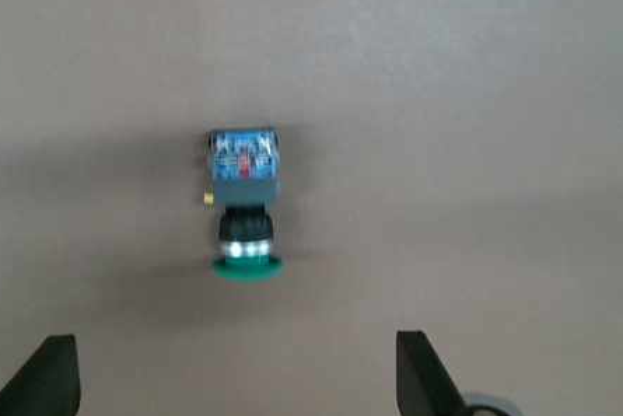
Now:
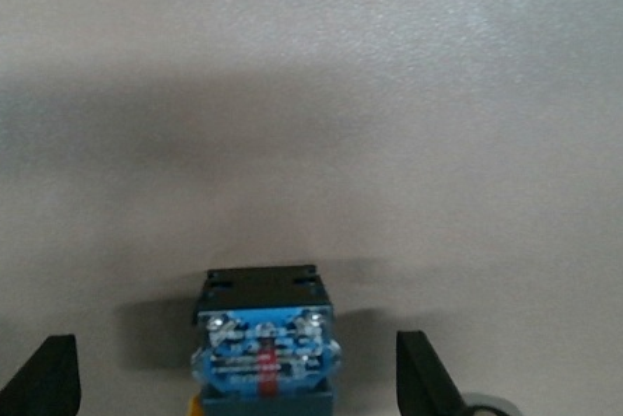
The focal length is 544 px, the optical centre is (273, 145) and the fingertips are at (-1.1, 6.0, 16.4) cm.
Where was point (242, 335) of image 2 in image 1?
[231, 146]
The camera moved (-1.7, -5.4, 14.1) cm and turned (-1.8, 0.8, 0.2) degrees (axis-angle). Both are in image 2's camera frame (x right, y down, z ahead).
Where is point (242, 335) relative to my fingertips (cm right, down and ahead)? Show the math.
Match in image 1: (231, 146)
Lens distortion: small
Corrected for the turn = (231, 146) rotated by (1.8, -0.8, -0.2) degrees = (223, 129)
Disparity in y = 129 − 335 = -206 px
Pixels from centre = 129 − 145 = -16 px
Depth = (focal length × move down − pixels from centre × move ahead) ÷ disparity = (544 × (-5.4) − (-16) × 14.1) ÷ (-206) = (-2937.6 − (-225.6)) ÷ (-206) = -2712 ÷ (-206) = 13.2 cm
Right of the camera = (x − centre x) × depth ÷ focal length = (242 − 273) × 13.2 ÷ 544 = -0.8 cm
Down from the camera = (y − centre y) × depth ÷ focal length = (335 − 145) × 13.2 ÷ 544 = 4.6 cm
From the fingertips = (right, down, depth) − fingertips = (-0.8, 4.6, 13.2) − (-1.1, 6.0, 16.4) = (0.3, -1.4, -3.2) cm
Between the fingers? maybe
